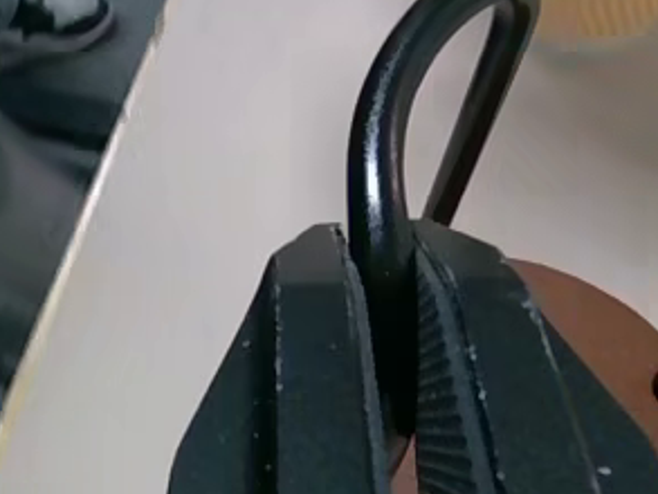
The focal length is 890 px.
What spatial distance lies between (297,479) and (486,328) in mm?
22

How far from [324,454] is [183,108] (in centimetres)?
20.6

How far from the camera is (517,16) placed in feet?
0.399

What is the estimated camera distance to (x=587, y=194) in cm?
25.0

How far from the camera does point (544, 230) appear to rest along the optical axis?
244mm

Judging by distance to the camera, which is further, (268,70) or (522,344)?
(268,70)

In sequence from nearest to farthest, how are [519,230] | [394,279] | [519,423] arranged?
[519,423]
[394,279]
[519,230]

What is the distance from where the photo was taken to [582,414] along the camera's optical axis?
0.070 m

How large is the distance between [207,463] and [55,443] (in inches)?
6.33

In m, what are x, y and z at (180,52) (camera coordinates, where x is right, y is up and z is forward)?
(-0.046, 0.060, 0.267)

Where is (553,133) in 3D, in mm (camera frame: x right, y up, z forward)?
(65, 33, 258)

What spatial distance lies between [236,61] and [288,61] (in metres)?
0.016

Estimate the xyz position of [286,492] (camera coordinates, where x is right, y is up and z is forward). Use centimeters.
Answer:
(-0.3, -1.7, 6.2)

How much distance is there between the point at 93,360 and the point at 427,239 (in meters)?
0.153

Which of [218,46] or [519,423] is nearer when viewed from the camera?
[519,423]

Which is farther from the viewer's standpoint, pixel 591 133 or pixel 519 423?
pixel 591 133

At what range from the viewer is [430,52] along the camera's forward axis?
99 millimetres

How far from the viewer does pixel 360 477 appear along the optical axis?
0.206 ft

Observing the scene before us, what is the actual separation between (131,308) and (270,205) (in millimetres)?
47

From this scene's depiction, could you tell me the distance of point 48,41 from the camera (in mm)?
1208

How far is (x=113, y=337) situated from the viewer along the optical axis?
226 mm

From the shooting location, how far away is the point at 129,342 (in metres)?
0.226

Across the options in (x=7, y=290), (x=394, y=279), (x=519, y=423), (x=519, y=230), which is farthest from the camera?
(x=7, y=290)
